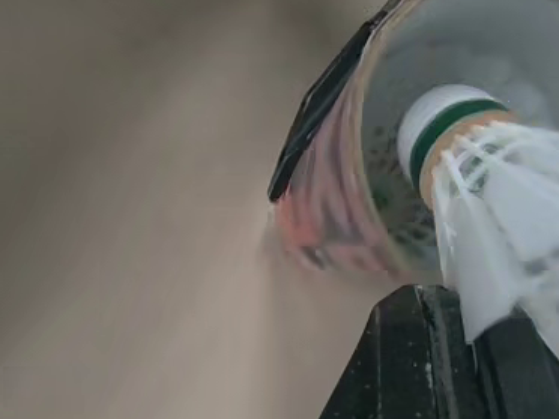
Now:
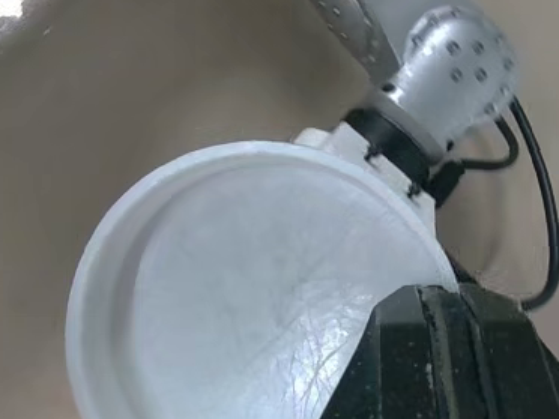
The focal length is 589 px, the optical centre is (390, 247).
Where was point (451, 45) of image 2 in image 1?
moved
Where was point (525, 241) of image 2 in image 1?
hidden
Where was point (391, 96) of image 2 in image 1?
moved
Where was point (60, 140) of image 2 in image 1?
out of view
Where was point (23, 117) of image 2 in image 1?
out of view
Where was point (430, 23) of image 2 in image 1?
moved
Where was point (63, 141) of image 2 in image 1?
out of view
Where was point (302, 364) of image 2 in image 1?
out of view
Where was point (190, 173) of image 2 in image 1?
moved
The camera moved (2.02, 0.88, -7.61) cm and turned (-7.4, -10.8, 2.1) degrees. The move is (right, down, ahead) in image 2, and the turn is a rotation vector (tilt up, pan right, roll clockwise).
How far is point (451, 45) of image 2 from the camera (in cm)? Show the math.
Same point in image 1: it moved, so can't triangulate
Estimated depth ~ 23.7 cm
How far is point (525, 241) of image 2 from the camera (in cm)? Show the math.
Same point in image 1: hidden, so can't triangulate
Estimated depth ~ 32.8 cm
